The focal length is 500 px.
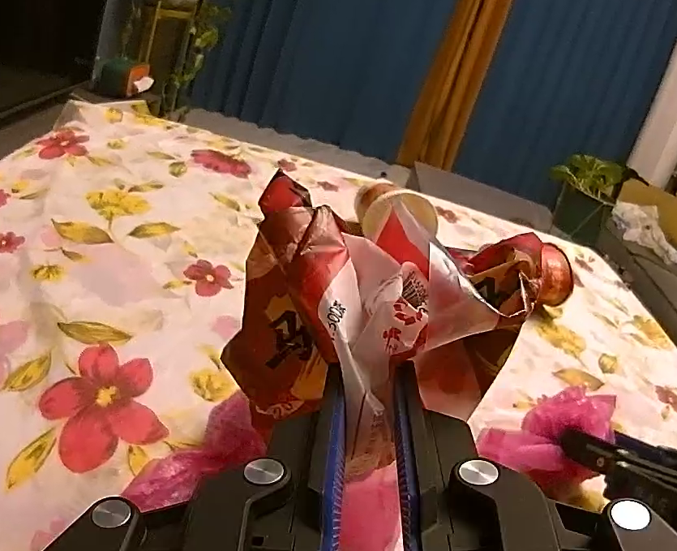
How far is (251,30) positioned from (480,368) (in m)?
3.303

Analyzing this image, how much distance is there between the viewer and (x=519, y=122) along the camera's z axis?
3.125 m

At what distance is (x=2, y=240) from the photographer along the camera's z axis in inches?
12.27

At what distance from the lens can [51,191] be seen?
0.394 meters

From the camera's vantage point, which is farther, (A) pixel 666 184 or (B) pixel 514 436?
(A) pixel 666 184

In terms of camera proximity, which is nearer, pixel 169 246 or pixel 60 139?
pixel 169 246

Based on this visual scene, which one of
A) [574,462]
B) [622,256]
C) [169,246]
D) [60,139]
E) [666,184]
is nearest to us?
[574,462]

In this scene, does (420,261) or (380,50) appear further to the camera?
(380,50)

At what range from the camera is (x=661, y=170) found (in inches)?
112.37

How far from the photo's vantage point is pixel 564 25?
9.083 feet

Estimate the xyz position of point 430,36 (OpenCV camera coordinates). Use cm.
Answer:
(58.0, -155.1, 291.2)

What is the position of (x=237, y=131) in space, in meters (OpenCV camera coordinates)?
(-0.653, -0.913, 3.032)

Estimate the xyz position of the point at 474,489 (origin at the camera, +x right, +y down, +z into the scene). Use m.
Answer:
(0.022, 0.036, 0.074)

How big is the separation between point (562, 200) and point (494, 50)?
195.8 cm

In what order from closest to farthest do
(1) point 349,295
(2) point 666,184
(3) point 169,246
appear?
(1) point 349,295 → (3) point 169,246 → (2) point 666,184

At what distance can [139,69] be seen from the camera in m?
1.770

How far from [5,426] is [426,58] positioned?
10.640 ft

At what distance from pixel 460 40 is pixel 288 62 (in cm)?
114.2

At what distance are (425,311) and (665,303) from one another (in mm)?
2078

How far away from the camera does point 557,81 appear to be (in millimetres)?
2961

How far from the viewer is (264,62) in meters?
3.040

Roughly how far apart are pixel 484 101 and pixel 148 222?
3120 millimetres

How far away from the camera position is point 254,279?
137 millimetres
